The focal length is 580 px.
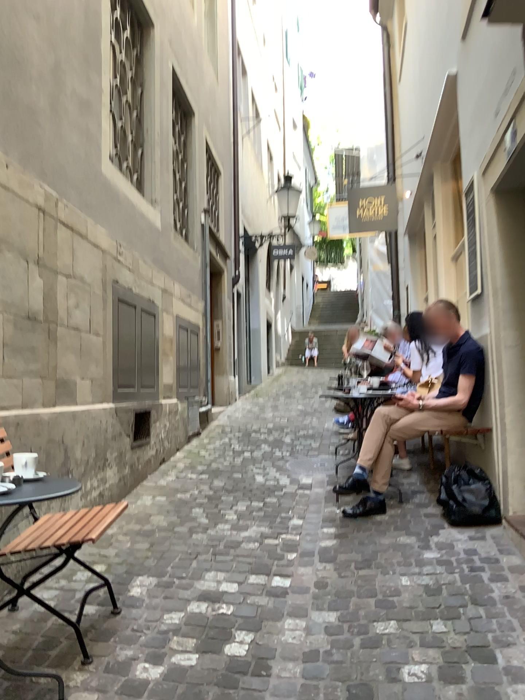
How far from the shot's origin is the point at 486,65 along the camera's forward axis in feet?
11.1

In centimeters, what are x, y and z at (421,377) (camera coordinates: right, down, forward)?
(128, 24, 476)

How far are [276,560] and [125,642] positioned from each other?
1013mm

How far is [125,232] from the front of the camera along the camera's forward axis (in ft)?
14.9

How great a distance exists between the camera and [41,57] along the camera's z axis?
10.4 ft

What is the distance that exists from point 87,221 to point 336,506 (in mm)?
2457

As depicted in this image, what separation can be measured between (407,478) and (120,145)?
11.2ft

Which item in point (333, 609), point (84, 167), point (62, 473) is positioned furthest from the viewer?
point (84, 167)

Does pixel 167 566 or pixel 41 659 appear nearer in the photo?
pixel 41 659

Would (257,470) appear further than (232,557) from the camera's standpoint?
Yes

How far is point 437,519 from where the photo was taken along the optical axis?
3512mm

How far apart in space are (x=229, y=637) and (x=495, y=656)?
3.26ft

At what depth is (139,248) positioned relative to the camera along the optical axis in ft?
15.9

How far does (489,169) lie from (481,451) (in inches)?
69.1

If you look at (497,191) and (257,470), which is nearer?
(497,191)

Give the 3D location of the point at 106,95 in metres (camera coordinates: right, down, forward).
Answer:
(-1.13, -1.81, 4.18)

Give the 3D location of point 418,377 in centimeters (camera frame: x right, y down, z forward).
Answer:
(127, 24, 480)

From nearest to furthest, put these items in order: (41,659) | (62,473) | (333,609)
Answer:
(41,659), (333,609), (62,473)

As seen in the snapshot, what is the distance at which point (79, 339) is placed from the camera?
3564 mm

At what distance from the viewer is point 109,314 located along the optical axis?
4.07m

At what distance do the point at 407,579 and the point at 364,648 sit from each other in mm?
610

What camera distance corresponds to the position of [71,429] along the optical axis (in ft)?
11.2

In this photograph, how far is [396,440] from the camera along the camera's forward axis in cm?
378
